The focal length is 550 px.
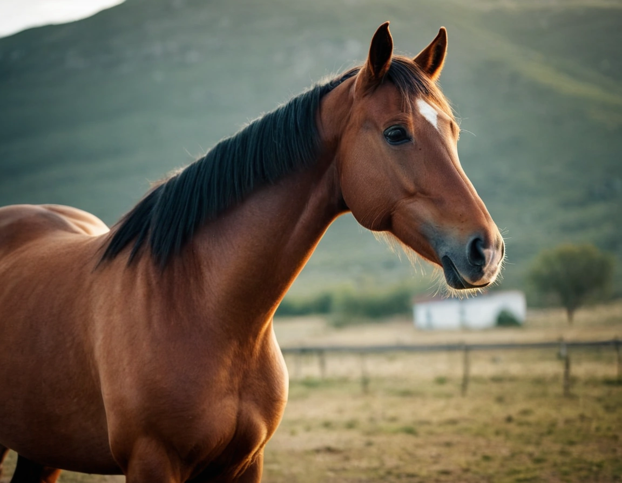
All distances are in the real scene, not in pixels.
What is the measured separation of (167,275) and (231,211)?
489 mm

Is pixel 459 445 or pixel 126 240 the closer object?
pixel 126 240

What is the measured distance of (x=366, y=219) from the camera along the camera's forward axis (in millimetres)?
2746

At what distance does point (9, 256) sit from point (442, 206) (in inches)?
129

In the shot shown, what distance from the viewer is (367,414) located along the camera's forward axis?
12.8 meters

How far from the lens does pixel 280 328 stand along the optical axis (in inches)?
1939

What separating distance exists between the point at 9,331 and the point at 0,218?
1389 mm

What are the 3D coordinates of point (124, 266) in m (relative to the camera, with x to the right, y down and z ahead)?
(-1.05, 0.14, 3.11)

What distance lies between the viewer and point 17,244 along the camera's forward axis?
4.28 m

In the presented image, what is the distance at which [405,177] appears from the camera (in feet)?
8.68

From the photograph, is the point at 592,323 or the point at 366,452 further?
the point at 592,323

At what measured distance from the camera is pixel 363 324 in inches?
1967

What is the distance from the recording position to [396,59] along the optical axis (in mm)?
2859

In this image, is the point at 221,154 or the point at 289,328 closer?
the point at 221,154

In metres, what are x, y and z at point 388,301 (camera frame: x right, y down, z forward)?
(7.84, 6.09, 56.00)

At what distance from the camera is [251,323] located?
292cm

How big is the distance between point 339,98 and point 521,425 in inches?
398

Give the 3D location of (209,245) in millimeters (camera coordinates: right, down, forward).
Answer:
(-556, 22, 3021)

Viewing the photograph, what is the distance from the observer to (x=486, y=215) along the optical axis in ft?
8.20

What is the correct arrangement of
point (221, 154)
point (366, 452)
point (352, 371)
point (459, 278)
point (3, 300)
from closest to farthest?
point (459, 278) → point (221, 154) → point (3, 300) → point (366, 452) → point (352, 371)

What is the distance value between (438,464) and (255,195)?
667 cm

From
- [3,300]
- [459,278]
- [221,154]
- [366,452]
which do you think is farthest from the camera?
[366,452]

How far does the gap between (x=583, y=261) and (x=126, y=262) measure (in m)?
42.2
